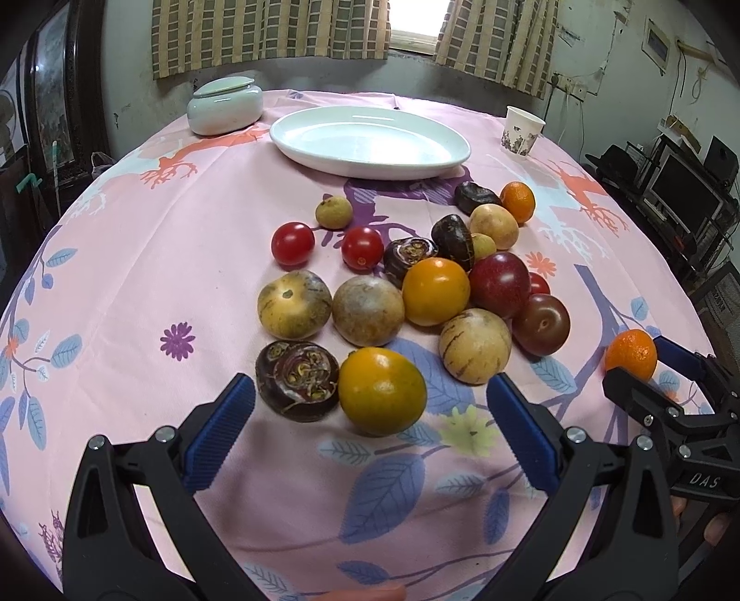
Splitting the photo down the middle, which half would be wrong to throw away if the paper cup is needed, right or left? Format: JSON
Answer: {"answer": "right"}
Which direction, right or left, would you tug the paper cup to get it nearer the middle of the image? Format: JSON
Answer: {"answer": "left"}
To bring the camera into contact with one of the paper cup or the dark wrinkled fruit at pixel x=451, y=234, which needs more travel? Format: JSON
Answer: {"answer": "the paper cup"}
If you slide a card upward over the picture from the bottom, which of the paper cup or the dark wrinkled fruit at pixel x=451, y=234 disappears later? Format: JSON
Answer: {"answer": "the paper cup"}
